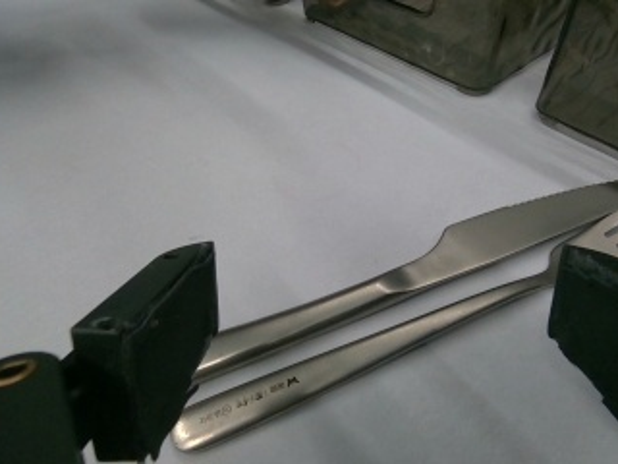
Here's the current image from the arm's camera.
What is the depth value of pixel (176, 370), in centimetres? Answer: The camera is 7.3 centimetres from pixel (176, 370).
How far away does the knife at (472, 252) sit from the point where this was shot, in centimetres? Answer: About 14.6 centimetres.
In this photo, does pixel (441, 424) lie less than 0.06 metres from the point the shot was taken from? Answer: No
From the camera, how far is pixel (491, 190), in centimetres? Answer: 16.8 centimetres or so.
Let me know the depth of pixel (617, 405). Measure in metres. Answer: Around 0.069 metres.
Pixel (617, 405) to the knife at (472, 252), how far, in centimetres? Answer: My estimate is 8.0 centimetres.
